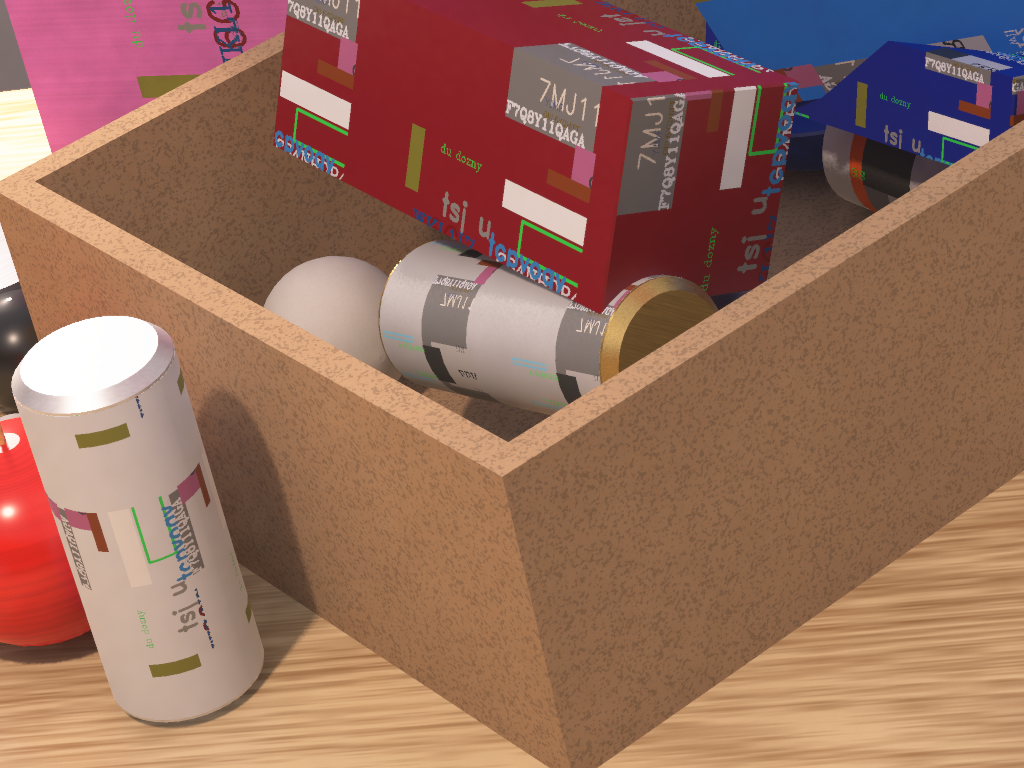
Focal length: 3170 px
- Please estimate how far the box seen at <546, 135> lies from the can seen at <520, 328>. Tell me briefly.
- Roughly 66 mm.
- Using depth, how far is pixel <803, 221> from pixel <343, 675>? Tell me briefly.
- The distance is about 297 mm.
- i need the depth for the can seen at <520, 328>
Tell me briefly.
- 1050 mm.
